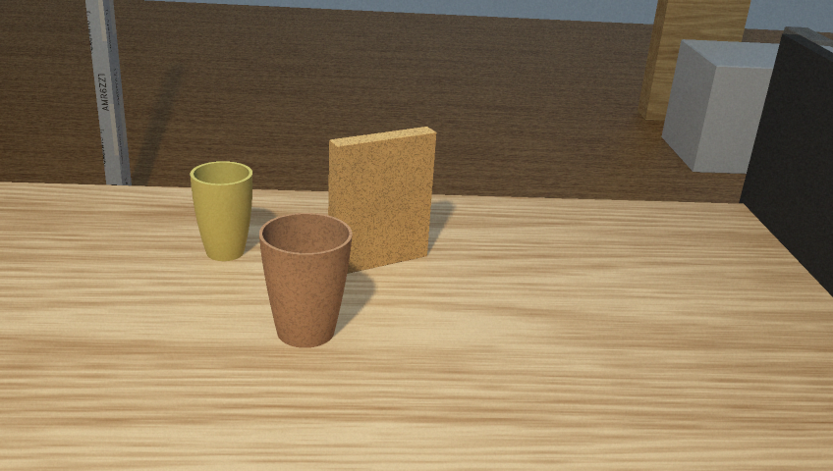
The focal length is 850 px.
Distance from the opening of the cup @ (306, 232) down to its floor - 8.7 centimetres
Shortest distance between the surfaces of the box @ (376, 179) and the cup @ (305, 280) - 6.1 centimetres
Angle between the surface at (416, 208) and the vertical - 0°
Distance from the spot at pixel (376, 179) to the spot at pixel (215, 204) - 15.2 centimetres
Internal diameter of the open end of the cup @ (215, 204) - 5.2 centimetres
